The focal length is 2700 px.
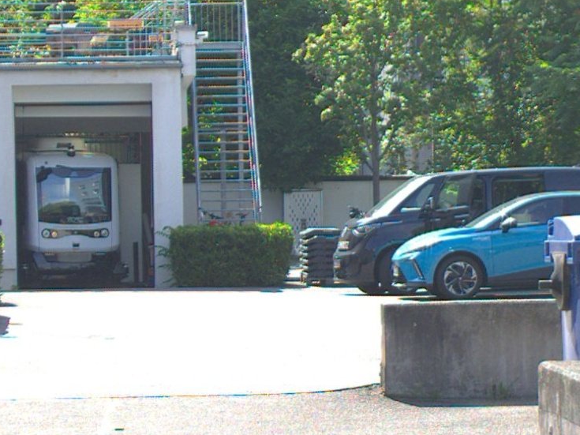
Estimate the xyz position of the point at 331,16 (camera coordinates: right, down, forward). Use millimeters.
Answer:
(904, -4377, 59361)

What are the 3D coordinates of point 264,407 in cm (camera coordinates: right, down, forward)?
(-18, 130, 1866)

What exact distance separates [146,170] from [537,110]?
27.1 ft

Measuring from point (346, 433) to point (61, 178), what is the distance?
3252 centimetres

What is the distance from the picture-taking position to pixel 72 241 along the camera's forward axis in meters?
49.0

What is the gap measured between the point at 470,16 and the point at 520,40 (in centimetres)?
122

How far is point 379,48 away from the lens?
175 ft

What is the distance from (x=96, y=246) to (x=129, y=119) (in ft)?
15.6

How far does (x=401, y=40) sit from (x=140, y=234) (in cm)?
801

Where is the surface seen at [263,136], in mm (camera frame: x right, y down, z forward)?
(-538, -1669, 56242)

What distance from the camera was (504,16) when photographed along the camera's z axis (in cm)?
5470

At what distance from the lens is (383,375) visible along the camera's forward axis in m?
22.7

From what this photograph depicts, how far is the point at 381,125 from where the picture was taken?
54.6 m

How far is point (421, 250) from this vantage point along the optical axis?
39591 mm

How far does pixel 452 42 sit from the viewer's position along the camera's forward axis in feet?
180

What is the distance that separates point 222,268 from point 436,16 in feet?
34.5

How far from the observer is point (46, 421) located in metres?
18.0

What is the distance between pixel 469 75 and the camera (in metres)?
55.7
